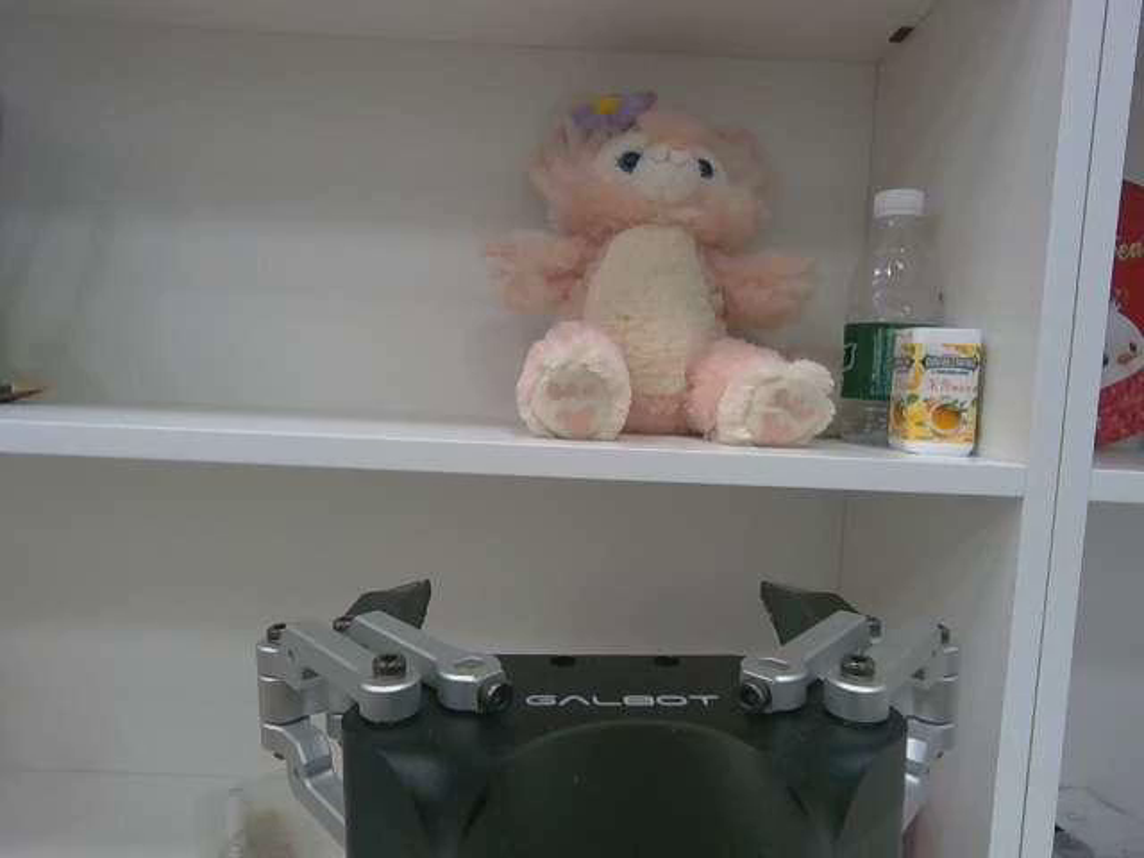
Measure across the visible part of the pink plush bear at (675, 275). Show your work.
Actual span ~ 20.2 cm
Edge pixels: (515, 308), (780, 255)
Apparent span = sqrt((780 - 515)**2 + (308 - 255)**2) = 270 px
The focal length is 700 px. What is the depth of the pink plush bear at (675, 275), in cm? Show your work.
Depth = focal length * actual span / apparent span = 700 * 20.2 / 270 = 52.4 cm
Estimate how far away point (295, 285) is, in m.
0.616
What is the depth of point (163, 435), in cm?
38.5
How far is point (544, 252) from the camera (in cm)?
51.3
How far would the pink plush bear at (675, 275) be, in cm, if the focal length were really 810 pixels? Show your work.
Depth = focal length * actual span / apparent span = 810 * 20.2 / 270 = 60.6 cm
